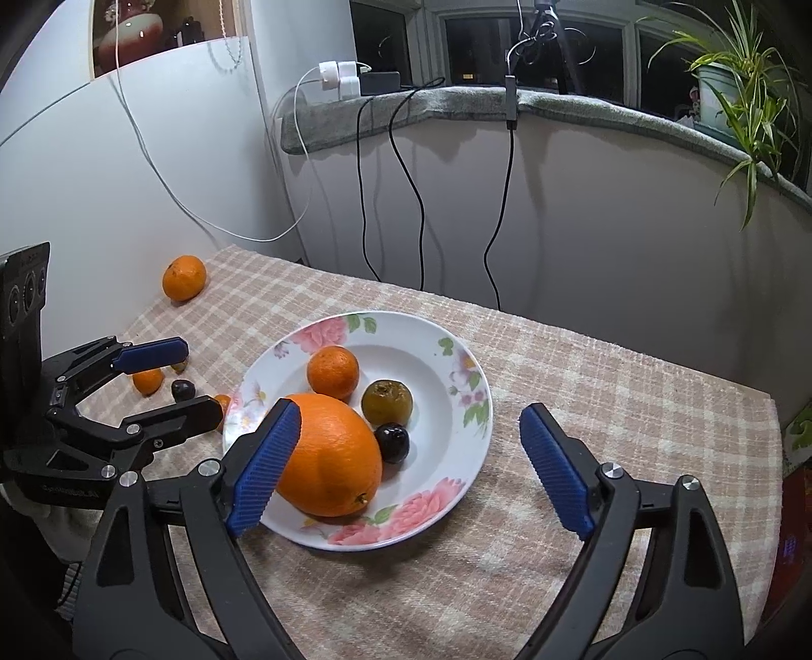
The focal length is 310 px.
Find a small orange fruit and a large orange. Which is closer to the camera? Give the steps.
Small orange fruit: pixel (334, 374), depth ≈ 20.0 cm
Large orange: pixel (331, 475), depth ≈ 12.5 cm
Comparison: 12.5 < 20.0
Answer: large orange
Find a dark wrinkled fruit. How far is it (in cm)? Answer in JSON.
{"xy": [393, 438], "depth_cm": 17.2}
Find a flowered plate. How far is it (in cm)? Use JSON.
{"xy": [449, 427], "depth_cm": 18.1}
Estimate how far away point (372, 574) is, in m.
0.129
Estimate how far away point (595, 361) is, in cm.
22.2
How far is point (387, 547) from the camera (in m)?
0.141
